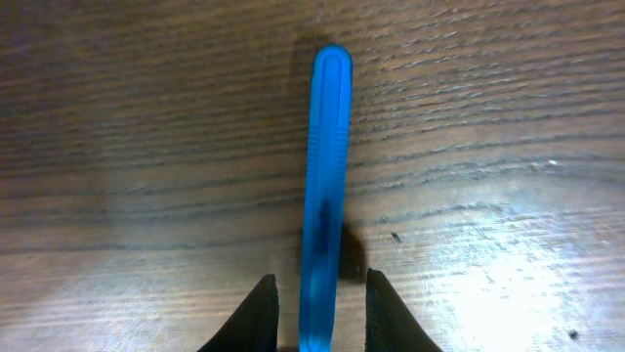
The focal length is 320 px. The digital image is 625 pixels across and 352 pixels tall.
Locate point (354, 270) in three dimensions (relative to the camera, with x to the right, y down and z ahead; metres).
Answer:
(0.014, 0.031, 0.103)

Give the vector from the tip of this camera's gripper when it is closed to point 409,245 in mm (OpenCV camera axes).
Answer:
(32, -13, 4)

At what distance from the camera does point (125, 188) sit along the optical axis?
4.10 inches

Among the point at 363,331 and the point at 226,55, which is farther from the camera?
the point at 226,55

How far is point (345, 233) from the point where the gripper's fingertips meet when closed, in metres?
0.021

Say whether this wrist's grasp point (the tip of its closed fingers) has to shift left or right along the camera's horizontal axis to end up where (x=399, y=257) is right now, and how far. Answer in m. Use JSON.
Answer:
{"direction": "right", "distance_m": 0.029}

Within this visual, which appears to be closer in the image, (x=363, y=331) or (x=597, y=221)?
(x=363, y=331)

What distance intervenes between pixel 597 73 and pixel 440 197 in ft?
0.168

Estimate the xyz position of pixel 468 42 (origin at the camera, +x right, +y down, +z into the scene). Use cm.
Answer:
(4.3, -3.5, 8.4)

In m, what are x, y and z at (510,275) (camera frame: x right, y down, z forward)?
(0.063, 0.031, 0.098)

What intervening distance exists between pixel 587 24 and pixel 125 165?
138 mm

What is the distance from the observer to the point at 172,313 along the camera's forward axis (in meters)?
0.114

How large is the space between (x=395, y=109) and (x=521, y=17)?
0.039 meters

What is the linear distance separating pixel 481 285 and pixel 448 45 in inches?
2.89

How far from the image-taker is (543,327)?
0.101 metres

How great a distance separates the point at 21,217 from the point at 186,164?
0.066m

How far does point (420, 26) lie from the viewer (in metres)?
0.085

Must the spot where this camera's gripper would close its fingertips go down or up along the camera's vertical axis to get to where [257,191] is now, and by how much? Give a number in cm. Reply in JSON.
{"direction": "up", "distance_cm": 3.0}

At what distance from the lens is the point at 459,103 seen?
88mm

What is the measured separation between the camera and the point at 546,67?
84mm

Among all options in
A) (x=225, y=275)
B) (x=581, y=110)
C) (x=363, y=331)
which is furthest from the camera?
(x=225, y=275)

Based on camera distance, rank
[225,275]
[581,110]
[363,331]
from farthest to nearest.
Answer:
[225,275] > [581,110] > [363,331]

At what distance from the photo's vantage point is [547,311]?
0.328 ft

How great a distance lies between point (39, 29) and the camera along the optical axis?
0.310 feet

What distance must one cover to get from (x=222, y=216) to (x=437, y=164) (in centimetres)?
6.9

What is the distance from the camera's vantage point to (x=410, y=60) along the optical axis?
0.285 ft
